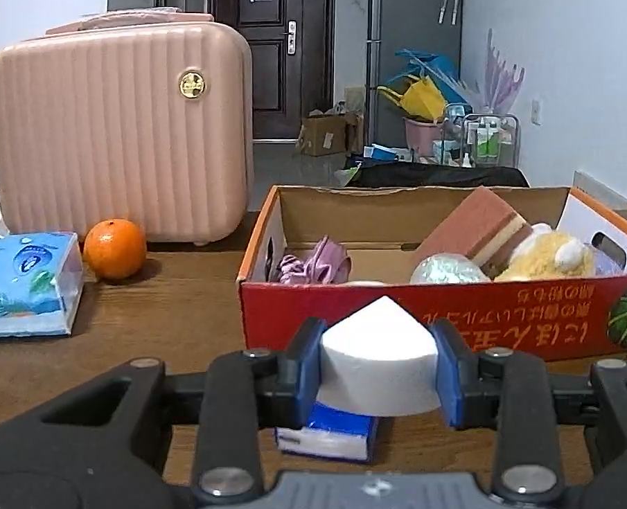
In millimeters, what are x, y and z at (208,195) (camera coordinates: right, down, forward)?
(-109, -59, 524)

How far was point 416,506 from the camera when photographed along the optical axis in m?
0.057

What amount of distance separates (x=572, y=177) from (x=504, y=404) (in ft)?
5.505

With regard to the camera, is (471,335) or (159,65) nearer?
(471,335)

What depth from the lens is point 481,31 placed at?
2.403 m

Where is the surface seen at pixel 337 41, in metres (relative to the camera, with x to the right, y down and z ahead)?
(0.185, -1.934, 4.456)

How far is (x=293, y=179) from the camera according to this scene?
361.5 cm

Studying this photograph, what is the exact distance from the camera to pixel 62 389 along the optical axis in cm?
32.6

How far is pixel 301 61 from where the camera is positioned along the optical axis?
14.882 ft

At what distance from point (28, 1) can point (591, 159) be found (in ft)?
9.280

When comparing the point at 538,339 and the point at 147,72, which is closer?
the point at 538,339

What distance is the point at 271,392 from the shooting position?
0.103 metres

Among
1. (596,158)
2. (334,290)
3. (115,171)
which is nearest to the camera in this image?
(334,290)

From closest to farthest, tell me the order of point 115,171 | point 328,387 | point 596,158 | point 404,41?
point 328,387
point 115,171
point 596,158
point 404,41

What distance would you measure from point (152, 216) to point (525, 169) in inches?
69.45

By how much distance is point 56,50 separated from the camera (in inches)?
18.10

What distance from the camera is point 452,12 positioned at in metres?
2.738

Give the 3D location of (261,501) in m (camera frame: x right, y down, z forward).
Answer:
(-0.007, 0.031, 0.060)

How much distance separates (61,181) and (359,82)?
172.89 inches

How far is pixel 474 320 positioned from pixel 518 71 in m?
1.961

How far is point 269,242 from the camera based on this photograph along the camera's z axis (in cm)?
46.1

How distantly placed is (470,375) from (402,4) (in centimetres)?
304.5
